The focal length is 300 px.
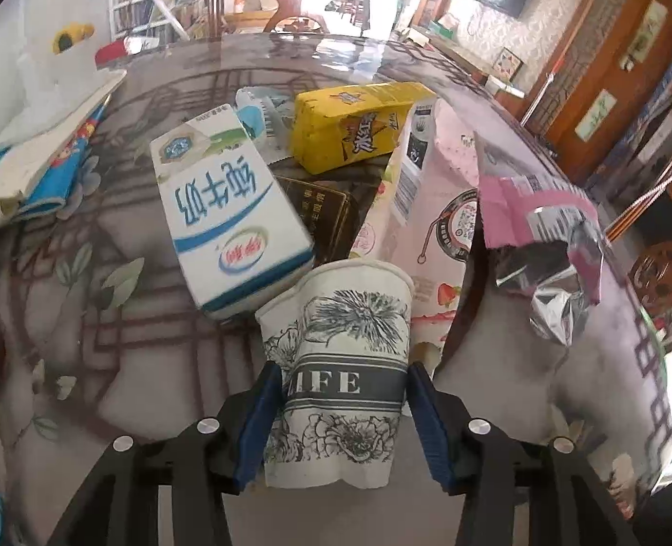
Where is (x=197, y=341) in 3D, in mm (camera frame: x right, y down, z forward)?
(-73, 35, 142)

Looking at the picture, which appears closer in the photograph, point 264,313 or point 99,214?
point 264,313

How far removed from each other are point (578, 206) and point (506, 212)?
0.196 ft

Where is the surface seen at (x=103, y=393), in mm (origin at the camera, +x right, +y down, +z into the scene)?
(-126, 61, 115)

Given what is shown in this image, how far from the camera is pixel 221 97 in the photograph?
0.27 metres

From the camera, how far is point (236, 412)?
0.08 m

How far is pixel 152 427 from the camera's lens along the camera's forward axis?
11.4cm

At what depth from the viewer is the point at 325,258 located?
15.9 centimetres

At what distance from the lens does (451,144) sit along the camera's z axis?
0.15 m

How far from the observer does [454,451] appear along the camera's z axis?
0.06 meters

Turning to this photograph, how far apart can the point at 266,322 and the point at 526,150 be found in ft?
1.38

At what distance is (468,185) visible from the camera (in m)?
0.14

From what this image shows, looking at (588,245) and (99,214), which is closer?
(588,245)

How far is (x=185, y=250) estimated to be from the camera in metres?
0.11

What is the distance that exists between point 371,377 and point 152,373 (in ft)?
0.37

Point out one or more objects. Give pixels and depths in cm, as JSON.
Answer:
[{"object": "patterned table", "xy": [114, 357], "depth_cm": 12.7}, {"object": "white paper cup", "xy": [343, 338], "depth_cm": 10.1}, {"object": "blue-and-white milk carton", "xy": [226, 211], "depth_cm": 11.4}, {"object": "pale pink bag", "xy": [441, 211], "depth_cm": 13.8}, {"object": "yellow box", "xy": [358, 123], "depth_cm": 19.7}, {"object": "torn pink foil wrapper", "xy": [538, 230], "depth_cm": 15.4}]

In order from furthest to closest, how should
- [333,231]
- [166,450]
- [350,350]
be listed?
1. [333,231]
2. [350,350]
3. [166,450]

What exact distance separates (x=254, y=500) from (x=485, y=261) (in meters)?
0.21
